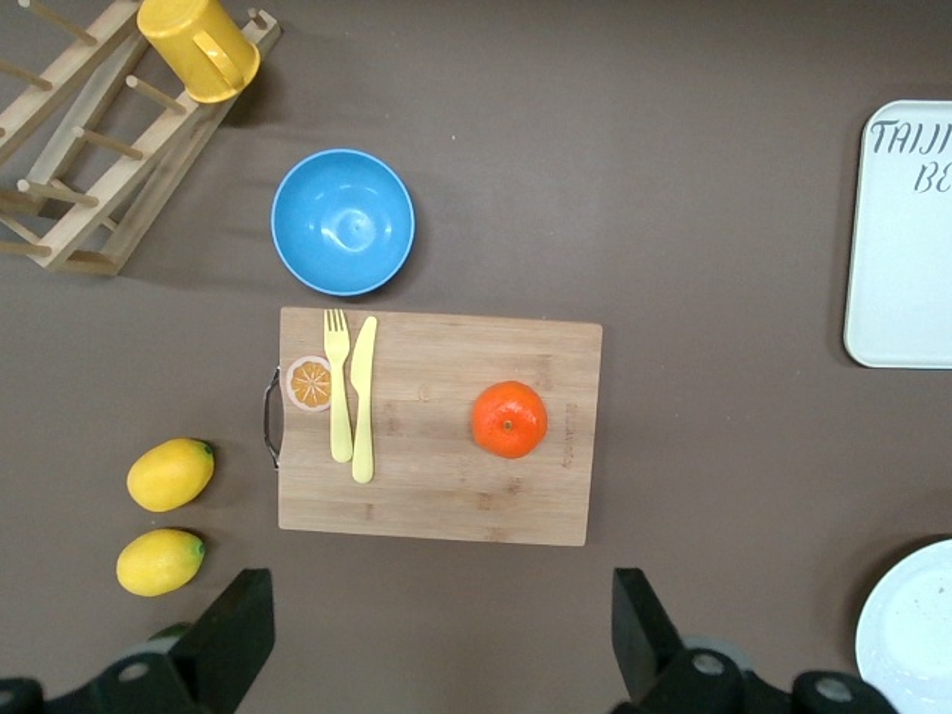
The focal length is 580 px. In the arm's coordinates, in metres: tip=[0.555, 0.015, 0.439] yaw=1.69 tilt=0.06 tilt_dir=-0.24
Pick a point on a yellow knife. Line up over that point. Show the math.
Yellow knife: at (362, 363)
Going straight down, the gripper lands at: (480, 361)
Error right in the image ≈ -0.121 m
Error up in the image ≈ 0.000 m
Image right, in the arm's axes = (cos(yaw), sin(yaw)) = (cos(1.69), sin(1.69)) = (-0.119, 0.993)
Image up, in the arm's axes = (-sin(yaw), cos(yaw)) = (-0.993, -0.119)
Move = error right × image right + error up × image up = -0.121 × (-0.119, 0.993) + 0.000 × (-0.993, -0.119) = (0.014, -0.120) m
Target = tip + move = (0.555, 0.015) + (0.014, -0.120) = (0.569, -0.105) m
Distance to move = √(0.014² + (-0.120)²) = 0.121 m
Lined up before the move (within 0.02 m)? 0.121 ≥ 0.02, so no
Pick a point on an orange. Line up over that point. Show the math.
Orange: at (510, 417)
Going straight down, the gripper lands at: (480, 361)
Error right in the image ≈ 0.030 m
Error up in the image ≈ -0.044 m
Image right, in the arm's axes = (cos(yaw), sin(yaw)) = (cos(1.69), sin(1.69)) = (-0.119, 0.993)
Image up, in the arm's axes = (-sin(yaw), cos(yaw)) = (-0.993, -0.119)
Move = error right × image right + error up × image up = 0.030 × (-0.119, 0.993) + (-0.044) × (-0.993, -0.119) = (0.040, 0.035) m
Target = tip + move = (0.555, 0.015) + (0.040, 0.035) = (0.595, 0.050) m
Distance to move = √(0.040² + 0.035²) = 0.053 m
Lined up before the move (within 0.02 m)? 0.053 ≥ 0.02, so no
